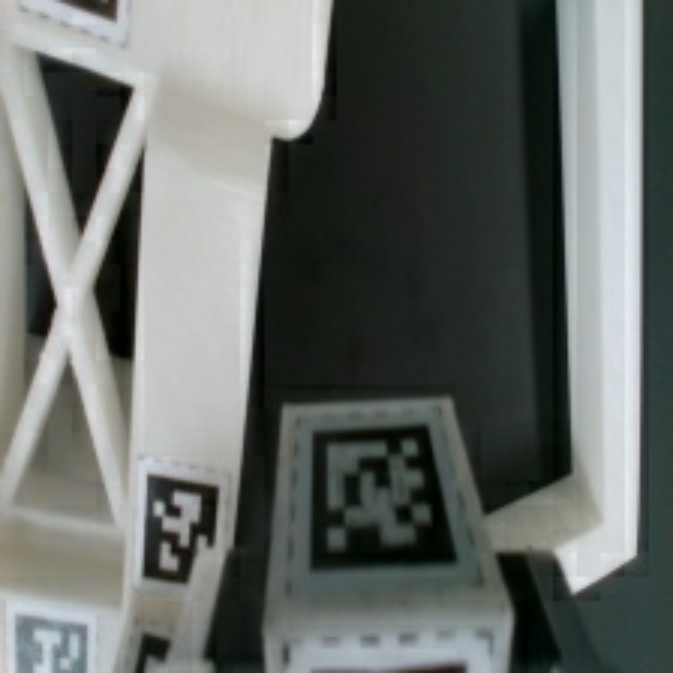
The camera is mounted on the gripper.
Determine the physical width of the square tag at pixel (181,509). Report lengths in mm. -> 26 millimetres
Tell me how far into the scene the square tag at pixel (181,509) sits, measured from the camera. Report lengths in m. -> 0.142 metres
